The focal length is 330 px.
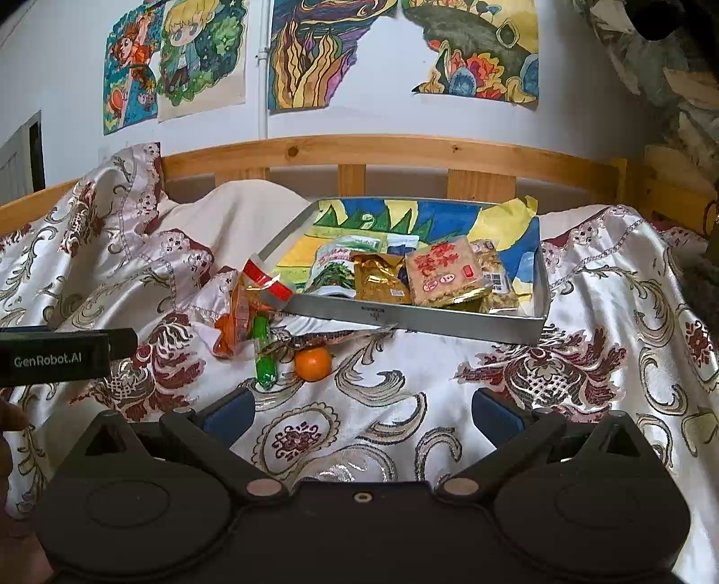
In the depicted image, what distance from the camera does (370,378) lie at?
10.91 inches

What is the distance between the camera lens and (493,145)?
474mm

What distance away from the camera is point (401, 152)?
1.685 ft

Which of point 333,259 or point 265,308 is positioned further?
point 333,259

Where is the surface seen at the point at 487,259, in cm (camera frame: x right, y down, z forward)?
(13.7, -5.6, 35.5)

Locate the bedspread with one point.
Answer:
(450, 382)

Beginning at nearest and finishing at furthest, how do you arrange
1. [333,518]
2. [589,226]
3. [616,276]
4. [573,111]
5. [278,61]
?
[333,518]
[616,276]
[589,226]
[573,111]
[278,61]

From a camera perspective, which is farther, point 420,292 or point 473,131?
point 473,131

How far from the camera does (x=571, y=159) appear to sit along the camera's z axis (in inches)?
17.77

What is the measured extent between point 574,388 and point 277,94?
0.682 metres

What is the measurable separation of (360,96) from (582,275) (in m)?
0.491

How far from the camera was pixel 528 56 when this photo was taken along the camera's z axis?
43.1cm

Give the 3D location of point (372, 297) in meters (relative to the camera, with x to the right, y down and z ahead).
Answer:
(0.009, -0.013, 0.344)

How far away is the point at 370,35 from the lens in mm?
474

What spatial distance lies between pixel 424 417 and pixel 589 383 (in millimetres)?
143

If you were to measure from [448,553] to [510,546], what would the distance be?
0.010m

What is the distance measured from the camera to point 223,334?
0.309 m

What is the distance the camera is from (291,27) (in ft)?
1.573
